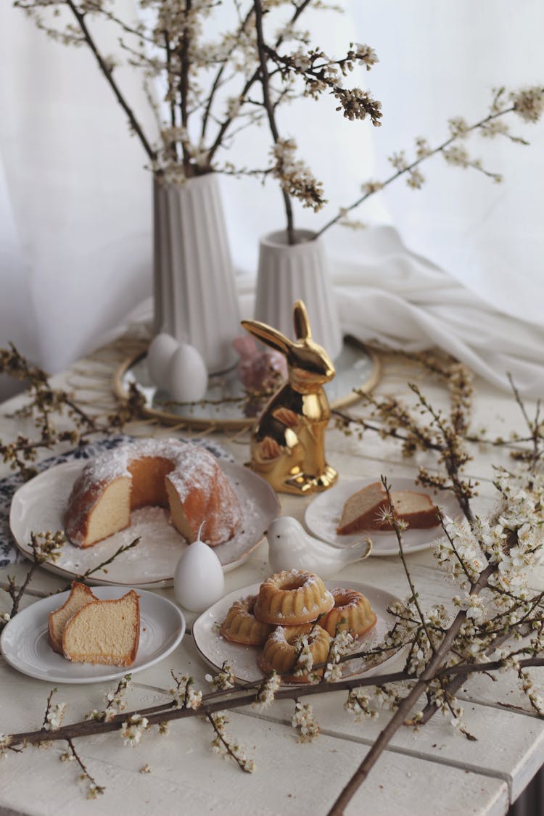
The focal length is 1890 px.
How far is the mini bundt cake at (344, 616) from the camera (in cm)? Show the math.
Edge pixels: (319, 620), (376, 619)
Real span ≈ 5.3 cm
Span in pixels = √((376 − 319)² + (620 − 619)²) = 57 px
Distance from the camera = focal length × real span ÷ span in pixels = 1890 × 5.3 ÷ 57 = 175.7 cm
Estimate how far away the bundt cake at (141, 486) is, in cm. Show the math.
Edge pixels: (64, 515), (241, 514)
Real span ≈ 18.2 cm
Span in pixels = √((241 − 64)² + (515 − 514)²) = 177 px
Distance from the camera = focal length × real span ÷ span in pixels = 1890 × 18.2 ÷ 177 = 194.3 cm
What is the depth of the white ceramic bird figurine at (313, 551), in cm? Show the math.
Edge pixels: (266, 540), (370, 553)
Real span ≈ 10.3 cm
Span in pixels = √((370 − 266)² + (553 − 540)²) = 105 px
Distance from the camera = focal length × real span ÷ span in pixels = 1890 × 10.3 ÷ 105 = 185.4 cm
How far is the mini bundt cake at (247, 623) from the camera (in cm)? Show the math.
Edge pixels: (218, 629), (273, 629)
Real span ≈ 5.1 cm
Span in pixels = 273 − 218 = 55 px
Distance from the camera = focal length × real span ÷ span in pixels = 1890 × 5.1 ÷ 55 = 175.3 cm
